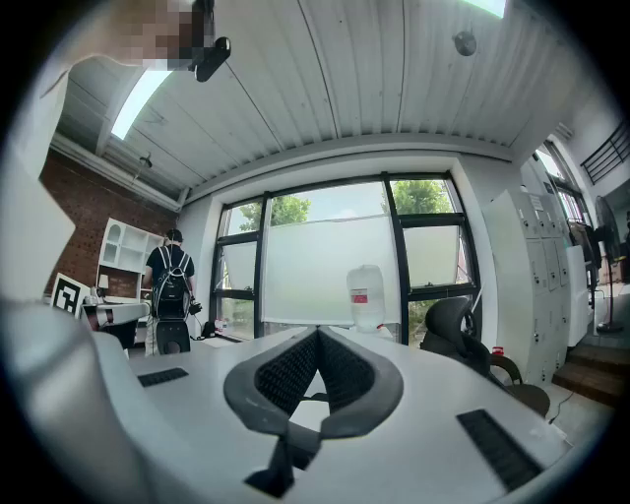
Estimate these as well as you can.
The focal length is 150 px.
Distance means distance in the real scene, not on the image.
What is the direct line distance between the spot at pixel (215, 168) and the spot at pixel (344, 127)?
~6 feet
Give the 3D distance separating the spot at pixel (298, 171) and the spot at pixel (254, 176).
~2 feet
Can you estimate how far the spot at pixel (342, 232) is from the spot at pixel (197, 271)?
~7 feet
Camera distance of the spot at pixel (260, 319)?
~6 feet
